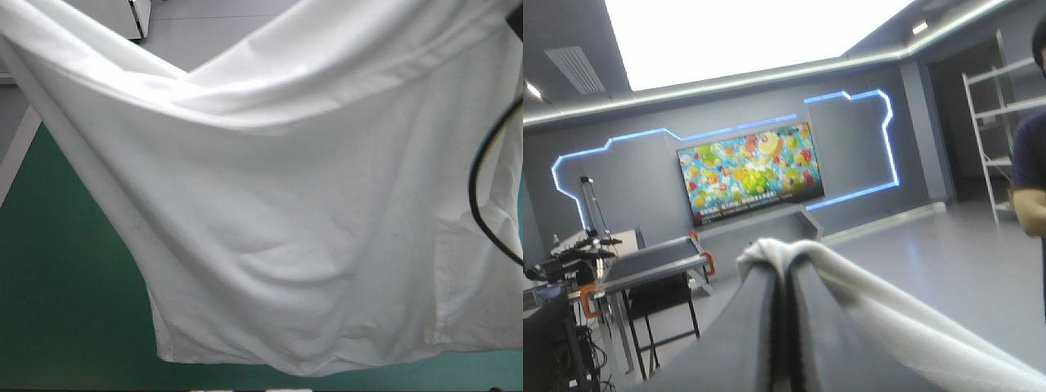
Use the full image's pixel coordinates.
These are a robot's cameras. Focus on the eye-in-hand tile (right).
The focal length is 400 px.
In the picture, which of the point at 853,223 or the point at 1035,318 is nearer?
the point at 1035,318

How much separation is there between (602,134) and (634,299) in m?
2.884

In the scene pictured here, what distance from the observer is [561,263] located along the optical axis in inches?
107.45

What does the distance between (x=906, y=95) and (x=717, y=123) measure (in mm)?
2908

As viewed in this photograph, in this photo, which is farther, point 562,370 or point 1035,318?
point 1035,318

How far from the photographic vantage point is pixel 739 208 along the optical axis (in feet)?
17.545

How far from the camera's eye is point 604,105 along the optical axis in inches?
191.26

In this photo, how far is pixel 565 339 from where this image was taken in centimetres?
202.8

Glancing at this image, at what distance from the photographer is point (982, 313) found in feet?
9.904

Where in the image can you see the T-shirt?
[866,302]

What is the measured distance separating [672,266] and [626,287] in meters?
0.290

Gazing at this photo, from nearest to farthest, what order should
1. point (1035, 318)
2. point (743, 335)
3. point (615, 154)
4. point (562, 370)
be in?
1. point (743, 335)
2. point (562, 370)
3. point (1035, 318)
4. point (615, 154)

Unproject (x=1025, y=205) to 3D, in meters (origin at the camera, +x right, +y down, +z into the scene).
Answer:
(0.706, 0.085, 1.182)

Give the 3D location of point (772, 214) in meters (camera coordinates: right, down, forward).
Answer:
(-0.114, 0.518, 5.434)

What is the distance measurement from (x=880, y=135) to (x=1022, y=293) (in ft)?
10.631

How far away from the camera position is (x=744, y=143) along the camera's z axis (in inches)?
213.71

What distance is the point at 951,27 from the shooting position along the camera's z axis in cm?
523.8

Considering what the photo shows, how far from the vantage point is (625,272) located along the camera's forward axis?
278.0 centimetres
